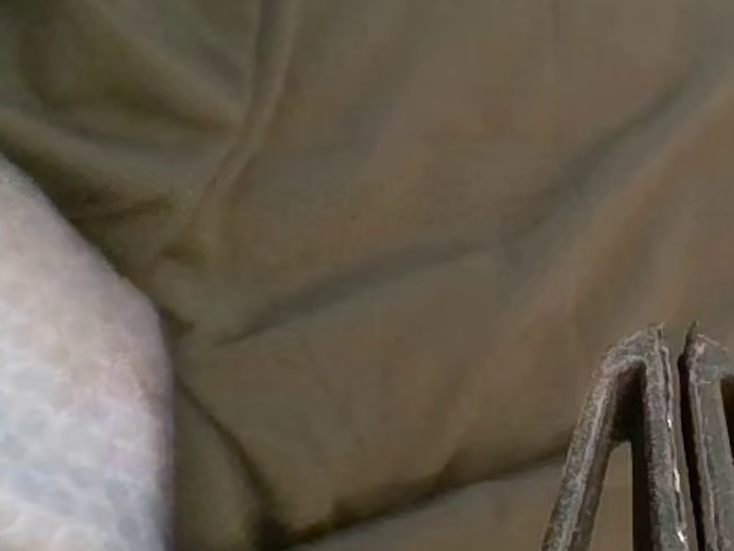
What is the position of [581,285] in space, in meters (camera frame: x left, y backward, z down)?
(-0.065, -0.295, 0.003)

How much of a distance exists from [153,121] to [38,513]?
84 millimetres

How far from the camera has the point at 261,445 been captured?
0.775 ft

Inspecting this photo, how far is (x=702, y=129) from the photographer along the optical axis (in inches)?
12.84

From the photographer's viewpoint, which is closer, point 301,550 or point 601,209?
point 301,550

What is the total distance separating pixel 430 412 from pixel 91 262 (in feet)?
0.294

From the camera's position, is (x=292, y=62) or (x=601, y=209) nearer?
(x=292, y=62)

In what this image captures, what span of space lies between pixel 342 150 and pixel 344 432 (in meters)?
0.070

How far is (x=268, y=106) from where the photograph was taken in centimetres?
23.8

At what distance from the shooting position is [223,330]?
0.236 m

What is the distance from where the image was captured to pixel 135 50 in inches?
8.59

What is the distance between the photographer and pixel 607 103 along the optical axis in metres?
0.307

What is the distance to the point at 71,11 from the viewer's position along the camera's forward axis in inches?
8.41

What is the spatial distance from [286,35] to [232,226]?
4.5 centimetres

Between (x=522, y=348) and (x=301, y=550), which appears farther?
(x=522, y=348)

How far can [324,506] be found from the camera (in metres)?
0.245

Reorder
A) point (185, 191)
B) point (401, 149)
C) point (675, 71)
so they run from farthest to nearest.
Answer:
point (675, 71) > point (401, 149) > point (185, 191)

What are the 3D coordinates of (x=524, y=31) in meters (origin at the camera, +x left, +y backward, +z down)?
(-0.046, -0.290, -0.070)

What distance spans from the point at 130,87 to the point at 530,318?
4.78 inches

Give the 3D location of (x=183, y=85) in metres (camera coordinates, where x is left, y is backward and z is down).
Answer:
(0.036, -0.224, -0.038)

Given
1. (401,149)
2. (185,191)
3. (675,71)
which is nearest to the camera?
(185,191)

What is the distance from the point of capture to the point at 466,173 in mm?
278

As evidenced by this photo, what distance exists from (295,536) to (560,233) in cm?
11.6
